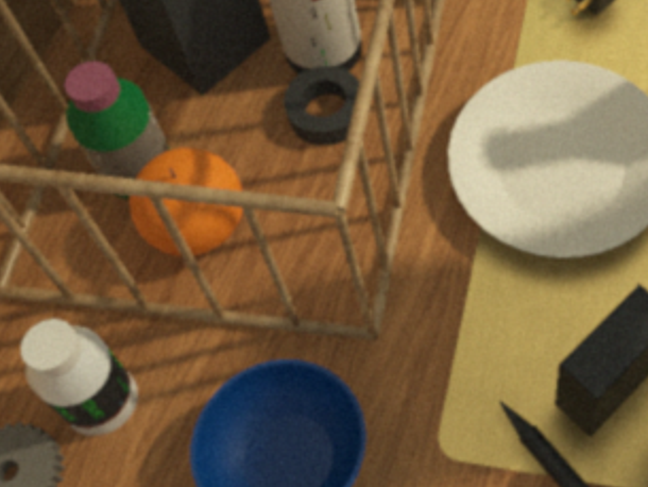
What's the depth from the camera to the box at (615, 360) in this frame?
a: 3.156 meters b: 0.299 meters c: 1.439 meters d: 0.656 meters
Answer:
d
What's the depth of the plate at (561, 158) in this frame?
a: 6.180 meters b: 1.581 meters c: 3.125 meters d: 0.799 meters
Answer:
d
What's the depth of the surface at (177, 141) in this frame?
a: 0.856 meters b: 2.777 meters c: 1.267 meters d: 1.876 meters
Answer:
a
